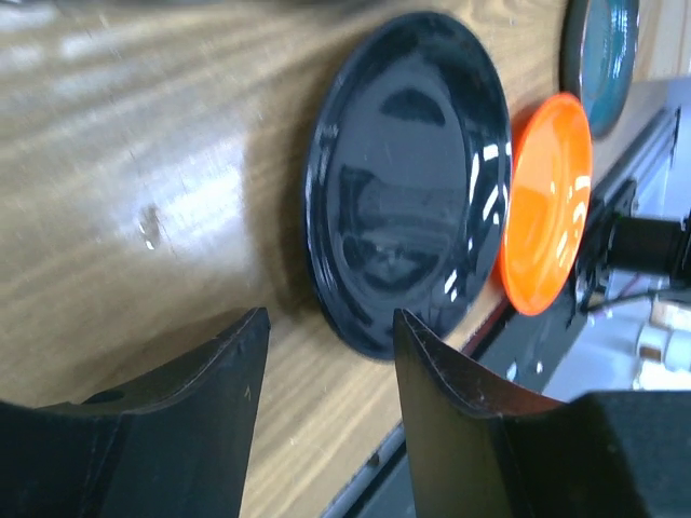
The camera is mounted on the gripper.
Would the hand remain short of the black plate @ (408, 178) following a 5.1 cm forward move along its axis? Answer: yep
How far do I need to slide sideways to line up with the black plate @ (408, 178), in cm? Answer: 3.4 cm to the right
